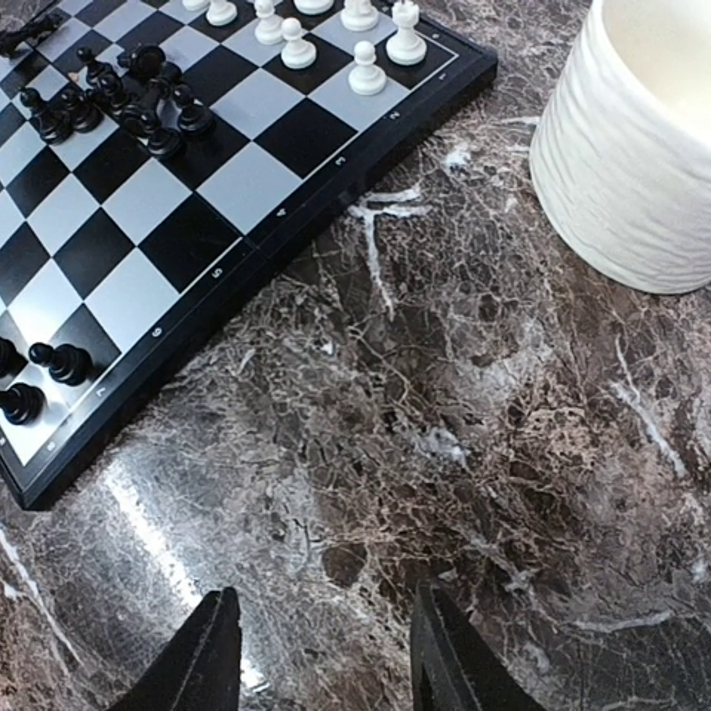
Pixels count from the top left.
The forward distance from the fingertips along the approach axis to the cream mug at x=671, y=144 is 6.1 cm.
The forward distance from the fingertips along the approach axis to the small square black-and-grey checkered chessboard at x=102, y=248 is 13.4 cm.
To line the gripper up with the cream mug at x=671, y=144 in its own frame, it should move 9.4 cm to the right and 9.3 cm up.
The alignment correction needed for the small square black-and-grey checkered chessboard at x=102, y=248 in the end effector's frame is 9.4 cm to the left and 4.4 cm up.
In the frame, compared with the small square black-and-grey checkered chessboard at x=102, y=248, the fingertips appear lower.
